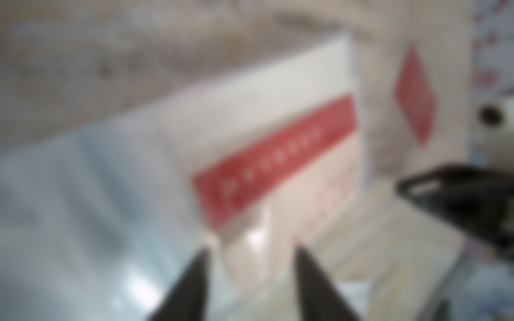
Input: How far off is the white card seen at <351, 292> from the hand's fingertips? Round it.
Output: 21 cm
